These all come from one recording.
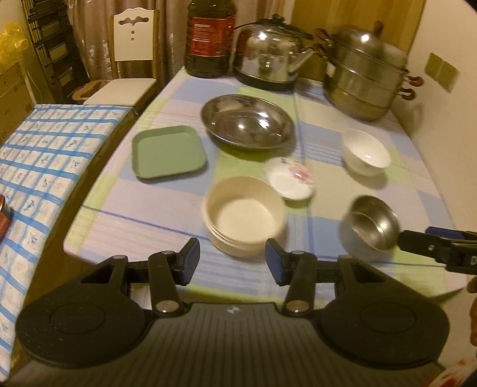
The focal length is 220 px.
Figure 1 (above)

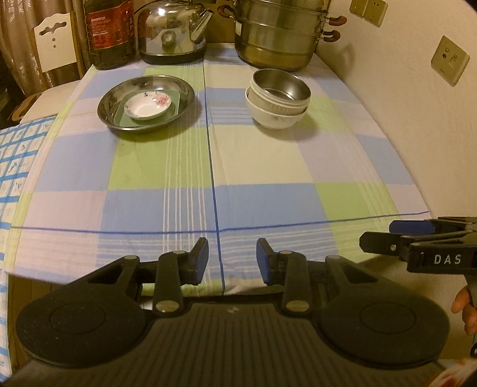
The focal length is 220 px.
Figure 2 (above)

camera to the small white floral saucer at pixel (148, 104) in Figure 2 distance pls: 44.7 centimetres
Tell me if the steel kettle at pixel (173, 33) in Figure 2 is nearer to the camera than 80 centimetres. Yes
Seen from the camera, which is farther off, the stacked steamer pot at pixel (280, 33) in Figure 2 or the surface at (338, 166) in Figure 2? The stacked steamer pot at pixel (280, 33) in Figure 2
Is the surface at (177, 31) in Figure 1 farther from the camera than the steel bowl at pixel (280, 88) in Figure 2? Yes
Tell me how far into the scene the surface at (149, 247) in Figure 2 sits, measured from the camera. 28.0 centimetres
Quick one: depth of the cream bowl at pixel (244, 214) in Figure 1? 35.2 centimetres
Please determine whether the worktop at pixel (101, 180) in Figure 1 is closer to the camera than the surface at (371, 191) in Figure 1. Yes
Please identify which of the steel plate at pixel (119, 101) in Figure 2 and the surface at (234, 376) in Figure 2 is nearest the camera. The surface at (234, 376) in Figure 2
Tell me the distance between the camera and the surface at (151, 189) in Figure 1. 36.3 centimetres
